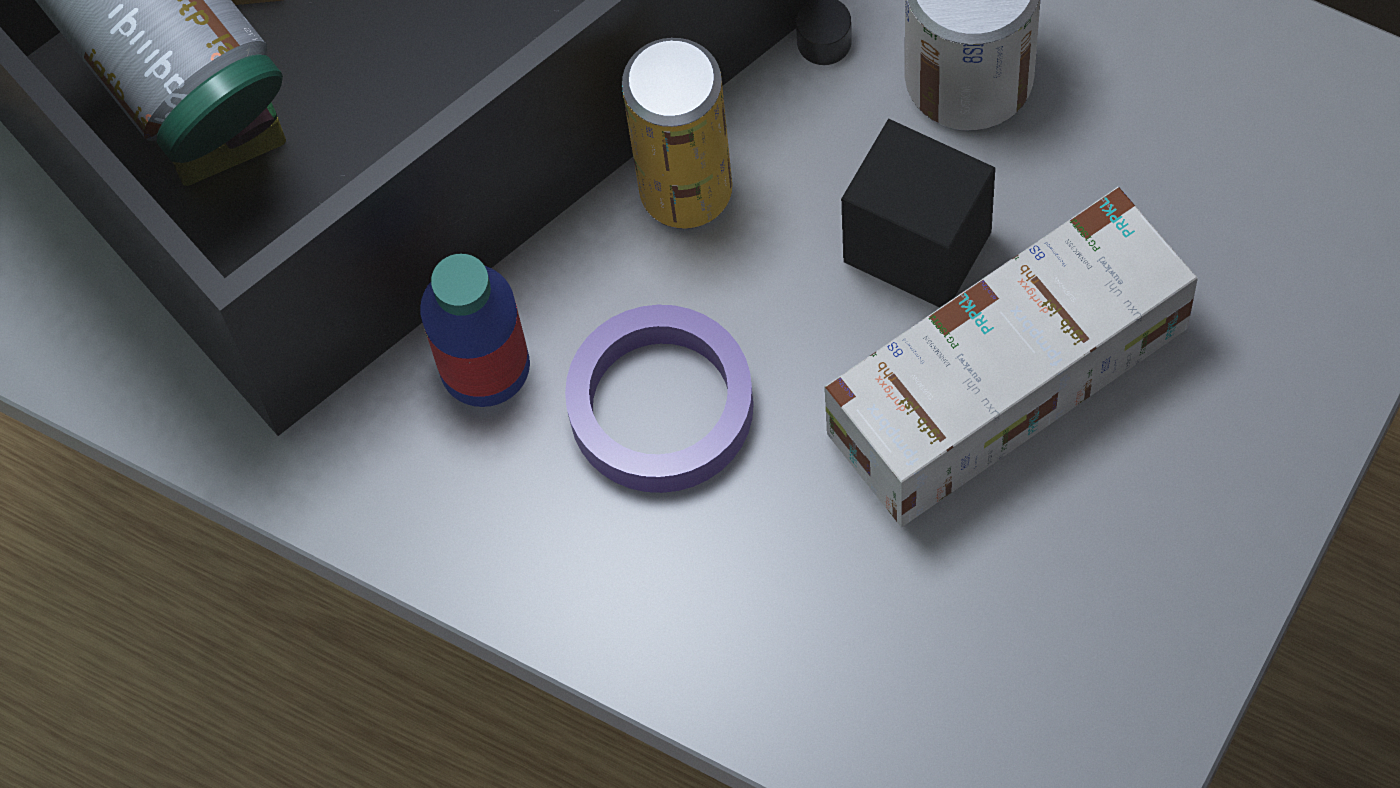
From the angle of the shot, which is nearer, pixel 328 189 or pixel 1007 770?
pixel 1007 770

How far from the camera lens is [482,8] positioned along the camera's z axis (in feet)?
6.302

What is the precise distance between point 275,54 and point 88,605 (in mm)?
673

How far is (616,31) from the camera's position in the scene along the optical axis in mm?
1750

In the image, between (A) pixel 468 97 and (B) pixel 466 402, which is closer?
(A) pixel 468 97

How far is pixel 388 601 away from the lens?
5.882 ft

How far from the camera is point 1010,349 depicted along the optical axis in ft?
5.734

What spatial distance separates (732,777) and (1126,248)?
13.88 inches

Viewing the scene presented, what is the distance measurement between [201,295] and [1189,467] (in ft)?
1.768

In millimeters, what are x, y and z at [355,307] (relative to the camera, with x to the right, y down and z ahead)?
(-186, -47, 1775)

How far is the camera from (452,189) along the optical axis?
1752 mm

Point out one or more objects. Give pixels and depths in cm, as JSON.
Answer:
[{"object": "box", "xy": [1009, 356], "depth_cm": 174.6}, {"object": "bottle", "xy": [474, 332], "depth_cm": 174.7}]

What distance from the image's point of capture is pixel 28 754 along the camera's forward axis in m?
2.407

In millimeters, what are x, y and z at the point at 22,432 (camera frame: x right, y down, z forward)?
(-516, 29, 2507)

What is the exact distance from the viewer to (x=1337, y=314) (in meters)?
1.819

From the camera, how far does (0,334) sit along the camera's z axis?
6.102 feet

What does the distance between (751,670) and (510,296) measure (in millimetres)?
238
